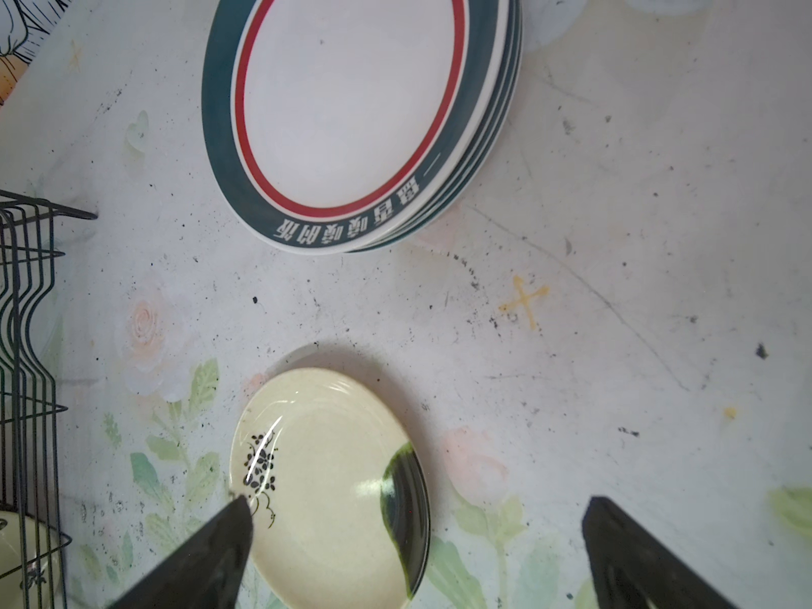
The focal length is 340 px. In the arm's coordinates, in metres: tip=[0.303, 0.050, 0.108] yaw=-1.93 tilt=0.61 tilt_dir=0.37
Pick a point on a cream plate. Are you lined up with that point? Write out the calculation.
Cream plate: at (325, 468)
Where the gripper would land if lowered straight down: (491, 417)
Offset right in the image: about -0.105 m
Offset up in the image: about -0.041 m
Image right, in the arm's axes = (cos(yaw), sin(yaw)) = (cos(-1.93), sin(-1.93)) = (-0.352, -0.936)
Image up, in the arm's axes = (-sin(yaw), cos(yaw)) = (0.936, -0.352)
Move = offset right * image right + offset up * image up = -0.105 * (-0.352, -0.936) + (-0.041) * (0.936, -0.352) = (-0.001, 0.113) m
Goal = tip + move = (0.303, 0.050) + (-0.001, 0.113) = (0.302, 0.163) m
Distance to move = sqrt((-0.001)^2 + 0.113^2) = 0.113 m
Lined up (within 0.02 m)? 0.113 >= 0.02, so no
